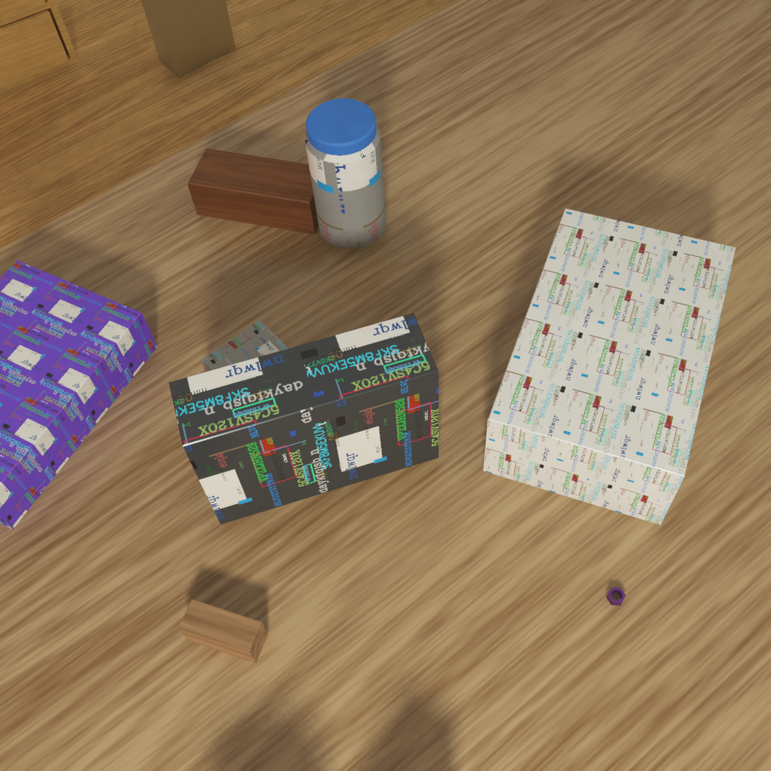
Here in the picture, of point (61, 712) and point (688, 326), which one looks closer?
point (61, 712)

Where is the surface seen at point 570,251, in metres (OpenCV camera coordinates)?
(0.170, -0.122, 0.825)

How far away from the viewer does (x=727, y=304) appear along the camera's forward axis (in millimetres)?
897

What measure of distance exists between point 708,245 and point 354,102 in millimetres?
359

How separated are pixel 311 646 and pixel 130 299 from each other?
41.9 cm

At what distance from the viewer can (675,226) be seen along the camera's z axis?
95.6cm

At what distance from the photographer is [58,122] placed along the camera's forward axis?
2168mm

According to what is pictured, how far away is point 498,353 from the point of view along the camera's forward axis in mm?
878

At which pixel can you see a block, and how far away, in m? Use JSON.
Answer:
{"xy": [223, 631], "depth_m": 0.709}

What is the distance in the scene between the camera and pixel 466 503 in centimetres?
79.2

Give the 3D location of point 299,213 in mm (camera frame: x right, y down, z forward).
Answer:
(-91, -181, 952)

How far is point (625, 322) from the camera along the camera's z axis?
0.78m

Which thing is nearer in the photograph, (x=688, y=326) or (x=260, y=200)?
(x=688, y=326)

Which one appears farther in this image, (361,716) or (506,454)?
(506,454)

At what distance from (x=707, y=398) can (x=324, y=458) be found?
0.36 metres

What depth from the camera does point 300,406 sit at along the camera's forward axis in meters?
0.69

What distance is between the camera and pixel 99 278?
3.137 ft

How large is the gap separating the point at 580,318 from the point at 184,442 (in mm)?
352
